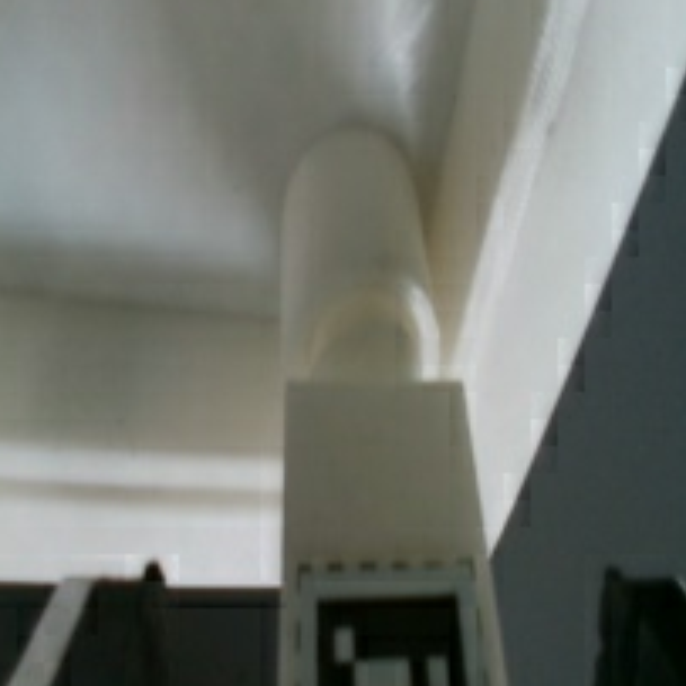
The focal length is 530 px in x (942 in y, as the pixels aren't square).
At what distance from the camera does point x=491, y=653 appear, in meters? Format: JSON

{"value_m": 0.072}

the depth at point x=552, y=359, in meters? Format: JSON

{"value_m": 0.116}

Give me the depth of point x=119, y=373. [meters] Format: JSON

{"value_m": 0.123}

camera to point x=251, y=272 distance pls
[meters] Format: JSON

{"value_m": 0.132}

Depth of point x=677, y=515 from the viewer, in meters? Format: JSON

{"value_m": 0.202}

